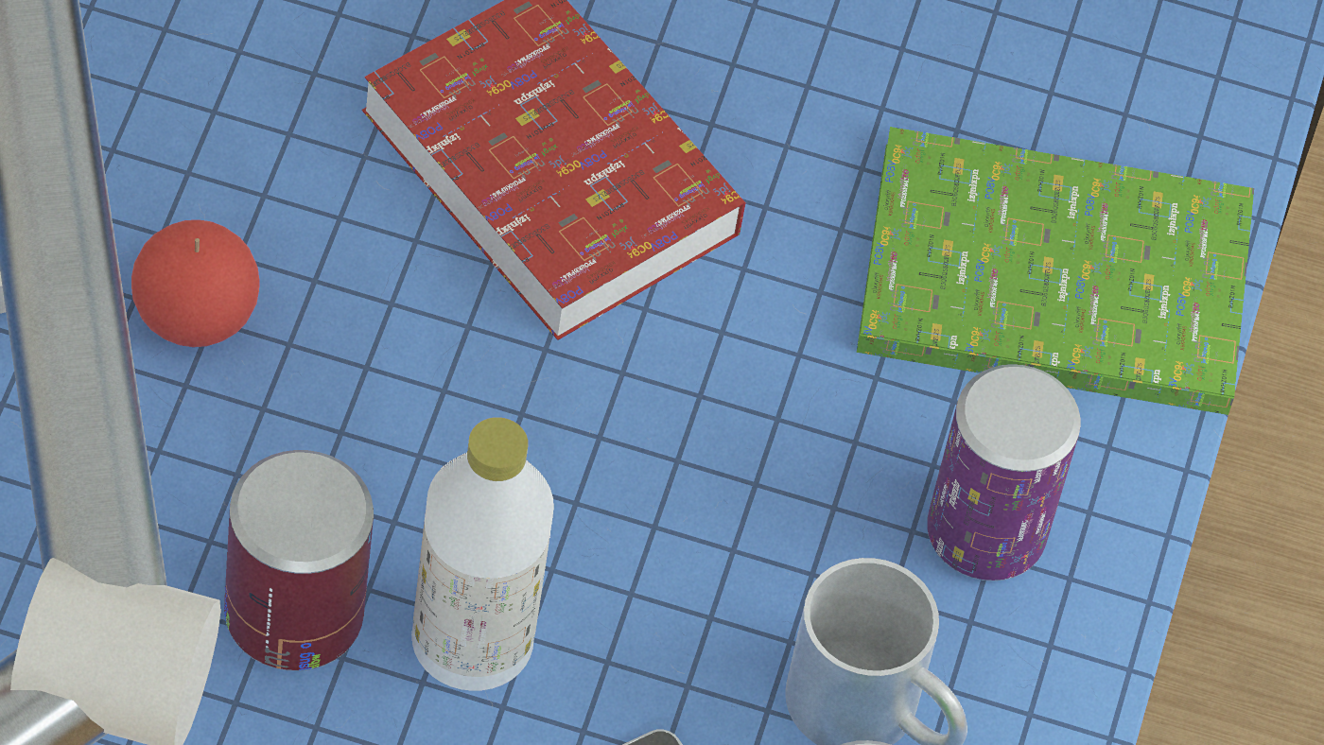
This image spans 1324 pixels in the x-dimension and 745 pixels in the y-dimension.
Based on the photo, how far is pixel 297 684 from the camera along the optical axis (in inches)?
113.64

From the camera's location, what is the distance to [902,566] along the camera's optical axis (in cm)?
296.1

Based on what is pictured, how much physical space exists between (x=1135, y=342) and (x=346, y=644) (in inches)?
18.88

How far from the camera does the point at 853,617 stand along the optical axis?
9.540 ft

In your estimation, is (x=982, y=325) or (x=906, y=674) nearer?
(x=906, y=674)

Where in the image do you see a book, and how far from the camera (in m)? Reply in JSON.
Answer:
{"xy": [552, 159], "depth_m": 3.045}

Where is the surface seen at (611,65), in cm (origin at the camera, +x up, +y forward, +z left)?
(17.3, 308.3, 2.8)

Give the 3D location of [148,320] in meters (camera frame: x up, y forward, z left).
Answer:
(0.028, 2.963, 0.278)

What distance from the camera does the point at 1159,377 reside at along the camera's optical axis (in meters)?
3.02

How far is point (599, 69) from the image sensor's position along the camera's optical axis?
10.108 ft

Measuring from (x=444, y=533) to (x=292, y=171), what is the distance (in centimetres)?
35.5

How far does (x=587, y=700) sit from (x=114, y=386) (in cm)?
38.8

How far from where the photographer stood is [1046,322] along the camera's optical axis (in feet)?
9.96

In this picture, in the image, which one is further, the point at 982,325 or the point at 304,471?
the point at 982,325

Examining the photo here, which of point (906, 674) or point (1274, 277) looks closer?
point (906, 674)

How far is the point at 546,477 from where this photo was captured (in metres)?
2.97

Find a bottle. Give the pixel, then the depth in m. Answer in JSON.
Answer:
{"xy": [482, 561], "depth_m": 2.782}

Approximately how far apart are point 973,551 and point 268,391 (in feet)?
1.29

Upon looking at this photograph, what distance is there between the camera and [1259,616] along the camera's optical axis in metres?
3.73
